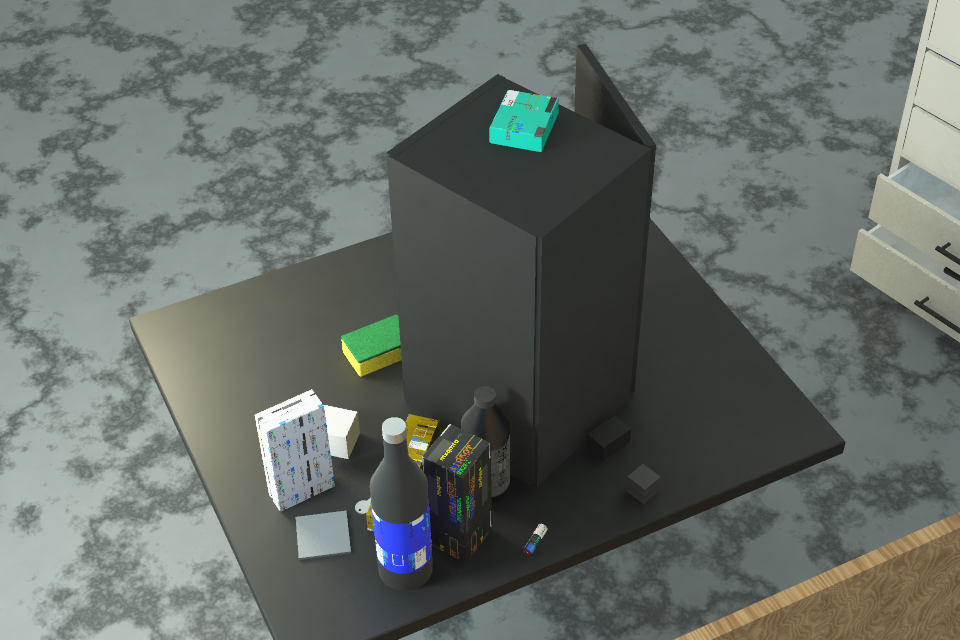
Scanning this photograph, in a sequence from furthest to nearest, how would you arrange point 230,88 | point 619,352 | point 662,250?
point 230,88
point 662,250
point 619,352

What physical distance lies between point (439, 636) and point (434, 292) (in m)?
0.951

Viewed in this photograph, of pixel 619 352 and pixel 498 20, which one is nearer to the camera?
pixel 619 352

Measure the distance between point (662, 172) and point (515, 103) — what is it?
1.792 meters

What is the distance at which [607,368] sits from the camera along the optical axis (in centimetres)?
218.7

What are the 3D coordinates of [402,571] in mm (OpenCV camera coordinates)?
(-105, 341, 2030)

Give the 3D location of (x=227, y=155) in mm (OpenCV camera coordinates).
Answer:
(-643, -419, 3809)

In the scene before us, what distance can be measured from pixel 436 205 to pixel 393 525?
1.386ft

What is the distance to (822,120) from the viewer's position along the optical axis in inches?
152.65

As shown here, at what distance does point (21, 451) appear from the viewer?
3.120 meters

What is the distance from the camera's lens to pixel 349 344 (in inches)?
92.45

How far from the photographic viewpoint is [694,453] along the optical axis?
2.229m

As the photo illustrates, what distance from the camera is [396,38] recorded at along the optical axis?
164.06 inches

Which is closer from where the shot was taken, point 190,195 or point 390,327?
point 390,327

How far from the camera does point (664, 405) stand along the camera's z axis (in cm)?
229.7

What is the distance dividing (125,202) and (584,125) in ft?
6.441

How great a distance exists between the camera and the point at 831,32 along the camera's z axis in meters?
4.158
